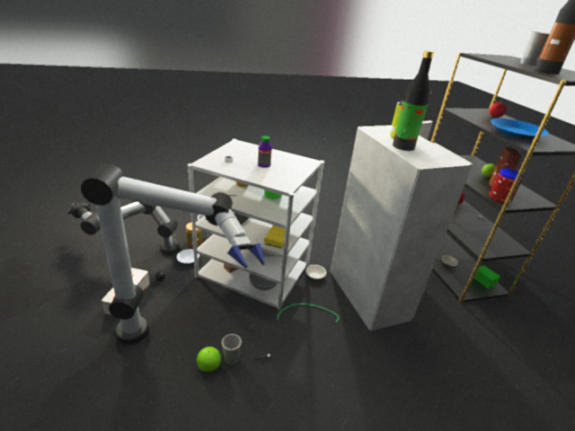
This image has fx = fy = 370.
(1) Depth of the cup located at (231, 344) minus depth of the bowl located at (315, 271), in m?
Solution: -0.44
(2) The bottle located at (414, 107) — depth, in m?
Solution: 1.14
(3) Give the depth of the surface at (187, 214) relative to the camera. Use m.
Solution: 2.07
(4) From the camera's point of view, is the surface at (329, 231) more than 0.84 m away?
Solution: Yes
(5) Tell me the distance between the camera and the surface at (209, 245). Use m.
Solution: 1.61
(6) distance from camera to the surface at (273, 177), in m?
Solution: 1.33
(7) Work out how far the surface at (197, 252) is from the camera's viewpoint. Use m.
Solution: 1.57
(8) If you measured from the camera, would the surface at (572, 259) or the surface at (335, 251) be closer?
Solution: surface at (335, 251)
